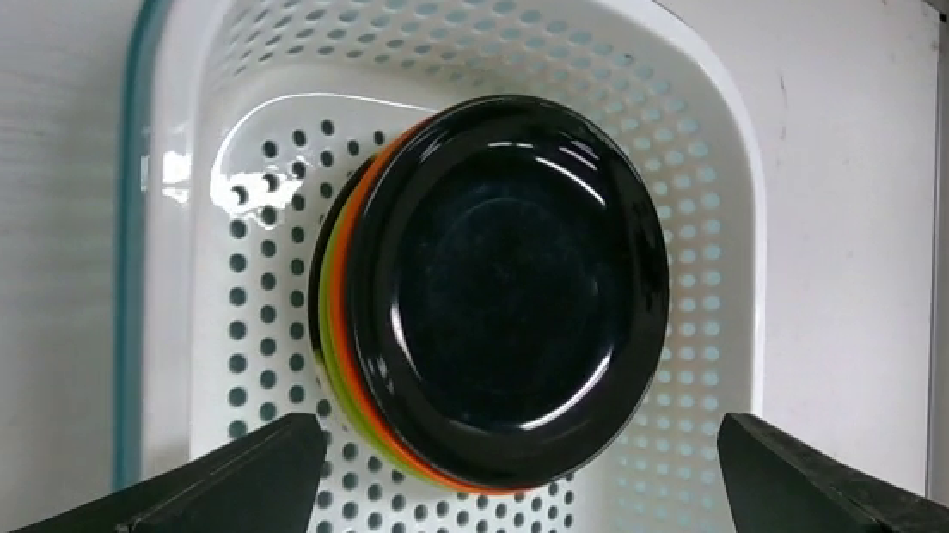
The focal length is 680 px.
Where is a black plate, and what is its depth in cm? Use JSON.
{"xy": [508, 275], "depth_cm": 25.7}
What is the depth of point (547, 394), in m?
0.270
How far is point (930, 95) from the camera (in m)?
0.607
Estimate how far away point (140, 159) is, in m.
0.148
